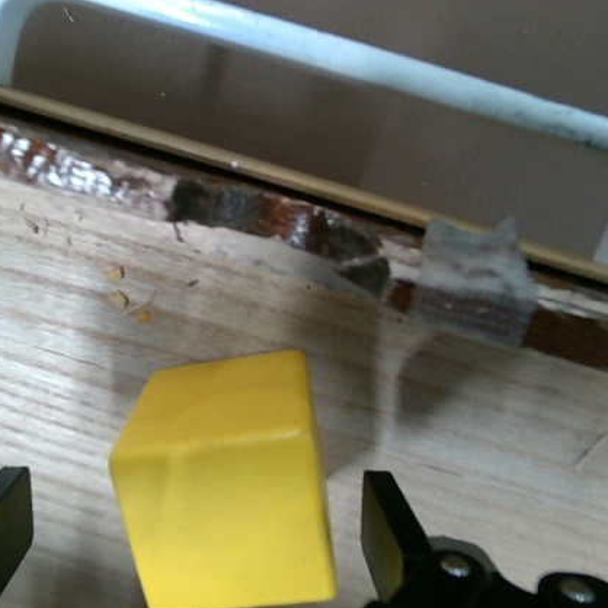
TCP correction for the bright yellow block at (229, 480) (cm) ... 0.8 right / 1.7 up
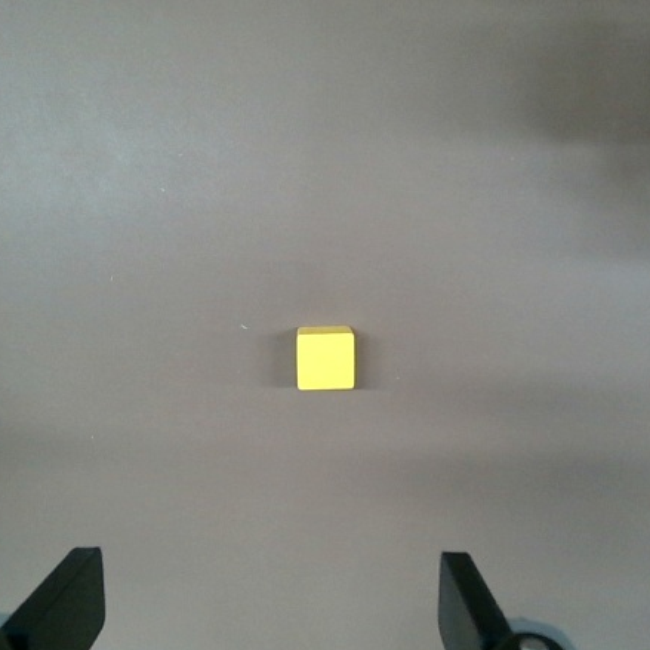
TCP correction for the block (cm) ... 2.4 right / 2.0 up
